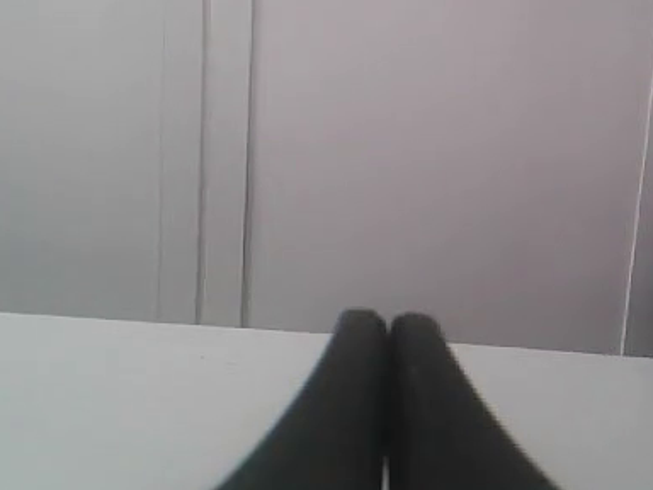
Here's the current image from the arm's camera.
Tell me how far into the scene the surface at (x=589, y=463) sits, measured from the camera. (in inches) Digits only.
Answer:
22.0
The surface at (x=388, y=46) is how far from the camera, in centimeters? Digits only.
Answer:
90.4
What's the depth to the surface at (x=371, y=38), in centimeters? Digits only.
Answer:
90.5
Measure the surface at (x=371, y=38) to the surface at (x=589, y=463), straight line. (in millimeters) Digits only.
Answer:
520
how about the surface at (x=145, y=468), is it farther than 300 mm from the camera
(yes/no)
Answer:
Yes
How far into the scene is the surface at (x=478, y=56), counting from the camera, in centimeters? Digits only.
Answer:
89.0
